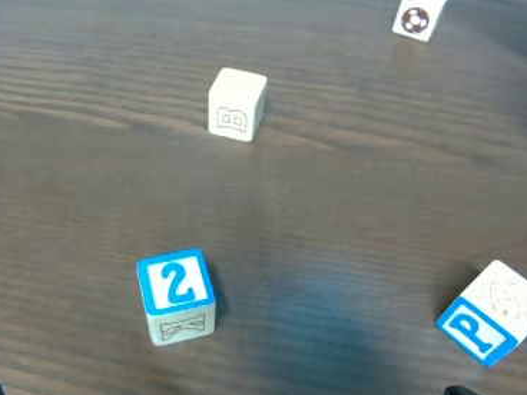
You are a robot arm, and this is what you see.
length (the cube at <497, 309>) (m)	0.041
